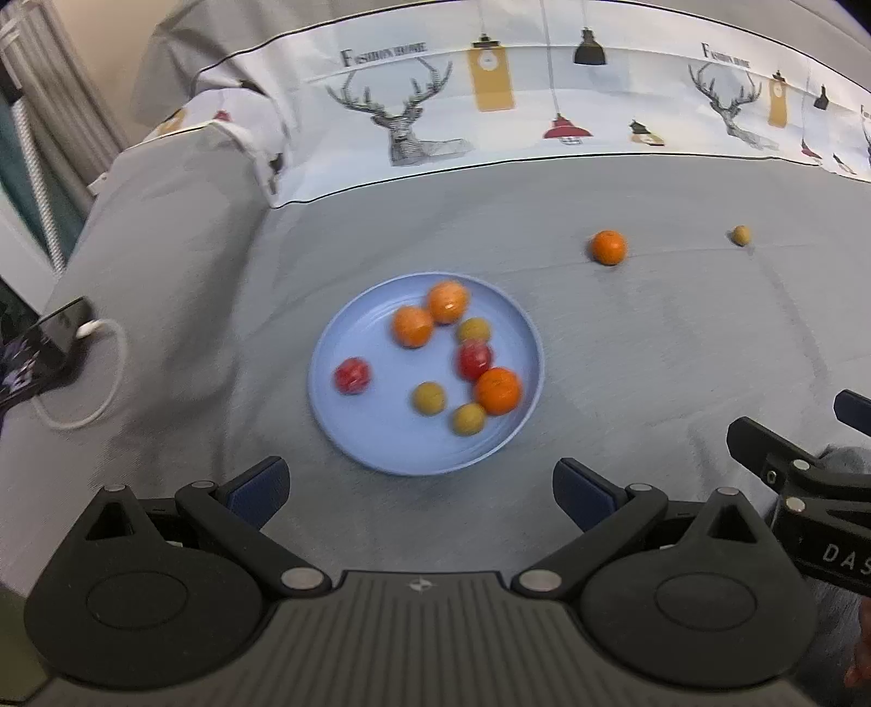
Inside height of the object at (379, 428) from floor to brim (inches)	0.9
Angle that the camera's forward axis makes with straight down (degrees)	32
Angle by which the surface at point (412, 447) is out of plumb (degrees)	82
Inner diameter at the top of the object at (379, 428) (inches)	7.5
